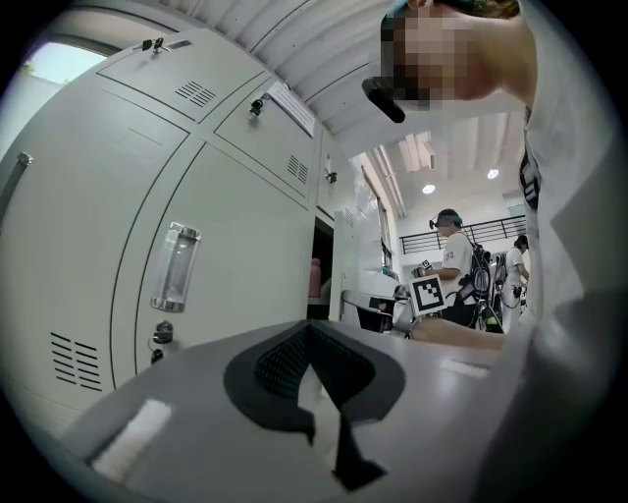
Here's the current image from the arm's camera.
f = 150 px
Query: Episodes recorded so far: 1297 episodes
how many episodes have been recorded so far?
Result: 1297 episodes
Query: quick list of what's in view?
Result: Metal lockers, keys, pink bottle-like object, black gripper, fiducial marker, people, railing, ceiling lights
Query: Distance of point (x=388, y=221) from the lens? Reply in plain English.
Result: The z-distance from the camera to point (x=388, y=221) is 18.3ft.
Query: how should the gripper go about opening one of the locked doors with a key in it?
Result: Grip the key gently, turn it without forcing it, then pull the door open slowly.
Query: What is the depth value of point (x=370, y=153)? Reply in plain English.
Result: From the viewpoint of this photo, point (x=370, y=153) is 11.7ft away.
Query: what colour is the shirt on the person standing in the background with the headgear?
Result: White
